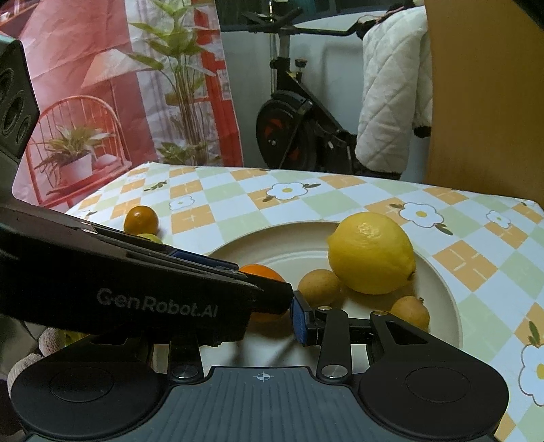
Between point column 320, row 398 and point column 56, row 196, the one closer to the camera is point column 320, row 398.
In camera coordinates, point column 260, row 342 has a depth of 0.156 metres.
Comparing point column 374, row 332 and point column 445, row 151, the smaller distance from the camera belongs to point column 374, row 332.
In camera coordinates, point column 115, row 120 has a depth of 0.766 metres.
The estimated depth of point column 209, row 153 from the camera is 1.057 metres.
